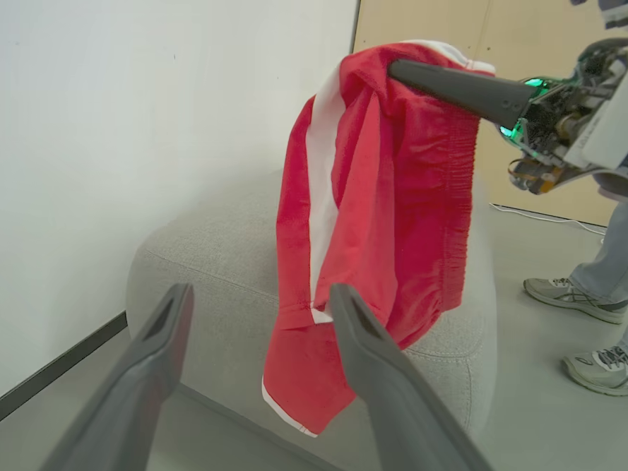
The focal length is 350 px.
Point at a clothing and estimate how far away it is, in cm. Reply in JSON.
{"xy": [381, 210], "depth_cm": 20.3}
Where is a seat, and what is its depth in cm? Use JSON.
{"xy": [212, 246], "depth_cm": 50.0}
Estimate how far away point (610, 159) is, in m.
0.150
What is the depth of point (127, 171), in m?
0.701
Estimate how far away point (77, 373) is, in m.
0.693
